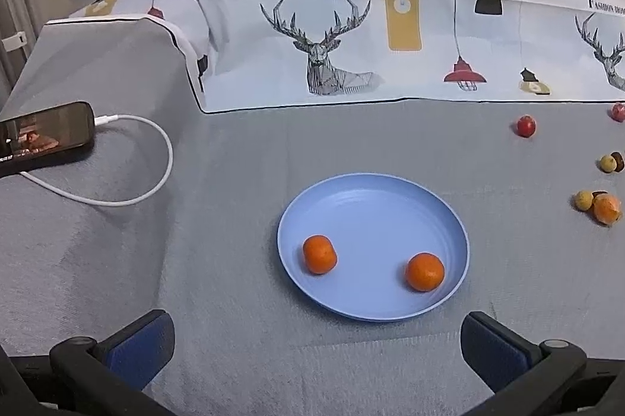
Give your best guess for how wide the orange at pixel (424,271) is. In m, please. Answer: I'd estimate 0.038 m.
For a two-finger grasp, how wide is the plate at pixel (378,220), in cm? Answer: 19.6 cm
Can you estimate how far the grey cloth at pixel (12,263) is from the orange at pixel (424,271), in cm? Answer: I'd say 35.1 cm.
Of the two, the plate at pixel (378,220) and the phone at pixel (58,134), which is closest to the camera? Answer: That's the phone.
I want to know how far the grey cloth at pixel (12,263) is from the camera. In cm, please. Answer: Close to 25.2 cm.
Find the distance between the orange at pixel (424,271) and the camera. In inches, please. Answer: It's 16.1 in away.
